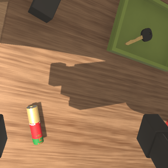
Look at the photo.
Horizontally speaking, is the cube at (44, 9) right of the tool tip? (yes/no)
No
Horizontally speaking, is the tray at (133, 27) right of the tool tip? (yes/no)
Yes
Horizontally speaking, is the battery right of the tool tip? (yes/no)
No
